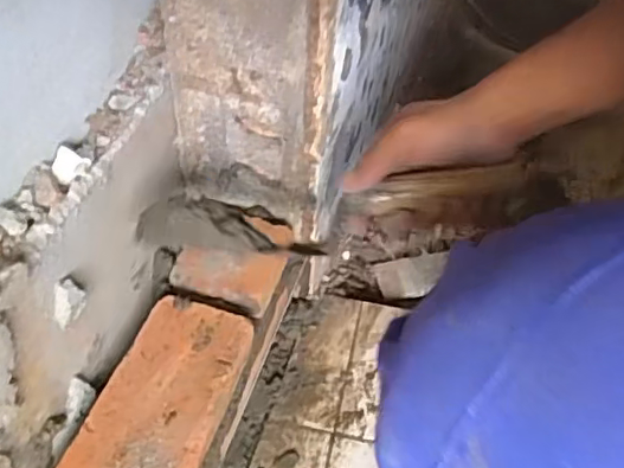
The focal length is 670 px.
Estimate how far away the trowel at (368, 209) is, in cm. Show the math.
Opposite edges: (136, 231), (515, 194)
Real size: about 28.8 cm
Size in the image = sqrt((515 - 136)^2 + (231 - 194)^2) = 381 px
Distance from the camera = focal length * real size / size in the image = 670 * 28.8 / 381 = 50.6 cm
